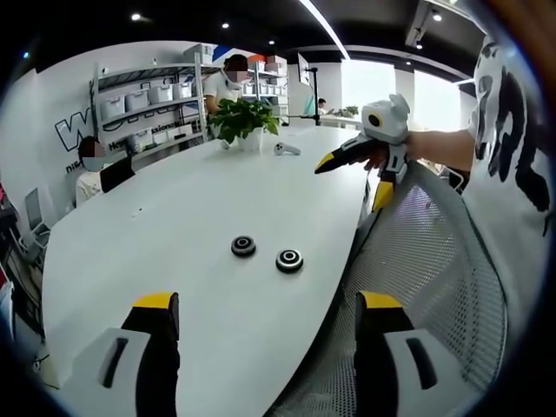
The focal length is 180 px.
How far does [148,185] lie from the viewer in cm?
67.4

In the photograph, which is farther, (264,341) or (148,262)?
(148,262)

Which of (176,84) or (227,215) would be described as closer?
(227,215)

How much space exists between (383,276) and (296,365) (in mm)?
167

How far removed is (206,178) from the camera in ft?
2.17

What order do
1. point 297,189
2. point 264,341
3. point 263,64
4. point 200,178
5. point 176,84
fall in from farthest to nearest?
point 263,64 > point 176,84 > point 200,178 > point 297,189 > point 264,341

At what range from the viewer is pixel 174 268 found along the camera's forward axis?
30.0 cm

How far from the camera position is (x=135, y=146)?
1.63 m

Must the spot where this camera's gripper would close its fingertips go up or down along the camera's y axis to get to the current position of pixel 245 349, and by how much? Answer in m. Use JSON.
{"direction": "down", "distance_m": 0.116}

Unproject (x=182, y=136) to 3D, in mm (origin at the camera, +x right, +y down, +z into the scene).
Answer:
(-1300, -1047, 2173)

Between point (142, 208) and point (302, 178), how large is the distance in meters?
0.55

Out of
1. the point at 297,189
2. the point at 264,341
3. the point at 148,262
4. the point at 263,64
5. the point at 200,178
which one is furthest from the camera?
the point at 263,64

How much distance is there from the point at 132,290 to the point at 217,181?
0.47 metres

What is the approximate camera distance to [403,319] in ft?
0.21

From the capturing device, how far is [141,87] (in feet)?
5.23

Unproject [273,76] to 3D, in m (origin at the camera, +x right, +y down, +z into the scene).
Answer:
(-0.054, -3.087, 3.351)

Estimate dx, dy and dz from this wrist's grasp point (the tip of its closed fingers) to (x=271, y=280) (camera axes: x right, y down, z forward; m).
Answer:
(-0.010, 0.050, 0.164)

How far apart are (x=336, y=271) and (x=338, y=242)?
0.07m

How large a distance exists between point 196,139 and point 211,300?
288.1 centimetres

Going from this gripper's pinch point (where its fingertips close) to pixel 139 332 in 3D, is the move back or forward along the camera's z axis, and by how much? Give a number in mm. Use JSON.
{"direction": "back", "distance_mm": 62}

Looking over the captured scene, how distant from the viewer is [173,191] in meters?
0.59

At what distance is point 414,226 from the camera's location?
0.690 ft

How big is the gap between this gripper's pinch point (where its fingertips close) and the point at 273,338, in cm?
13.3

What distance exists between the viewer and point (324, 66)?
3.92 meters

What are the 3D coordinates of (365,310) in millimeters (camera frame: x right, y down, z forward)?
(47, 52, 78)

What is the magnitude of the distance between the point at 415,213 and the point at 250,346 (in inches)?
11.70

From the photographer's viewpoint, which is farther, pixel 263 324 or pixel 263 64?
pixel 263 64
